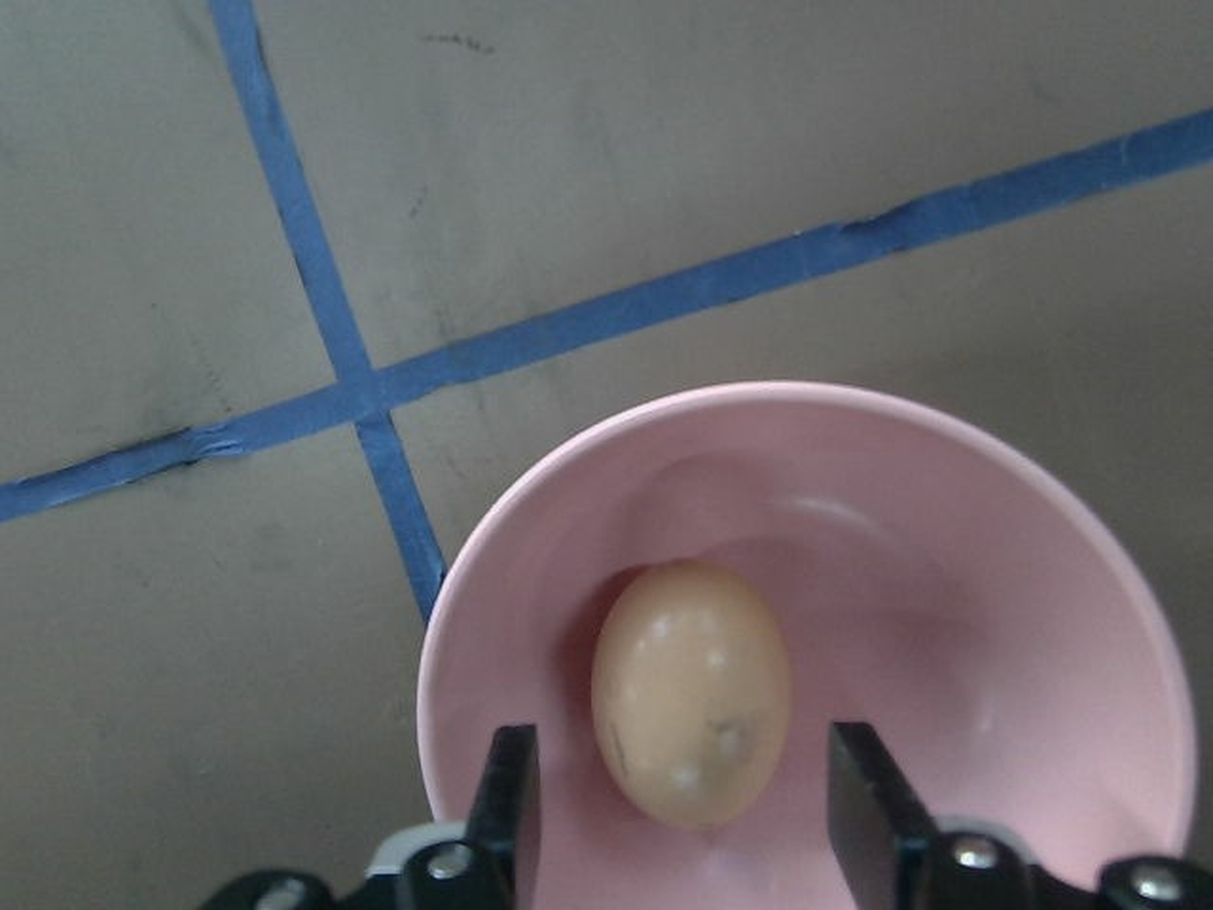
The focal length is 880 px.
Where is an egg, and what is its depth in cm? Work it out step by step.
Location: (692, 668)
Opposite edges: (691, 560), (691, 827)
Size in the image = 827 - 560 = 267 px
Actual size ≈ 5.5 cm
Depth = focal length * actual size / size in the image = 880 * 5.5 / 267 = 18.1 cm
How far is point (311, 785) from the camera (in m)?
0.244
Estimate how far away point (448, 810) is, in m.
0.172
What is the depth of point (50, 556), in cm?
24.8
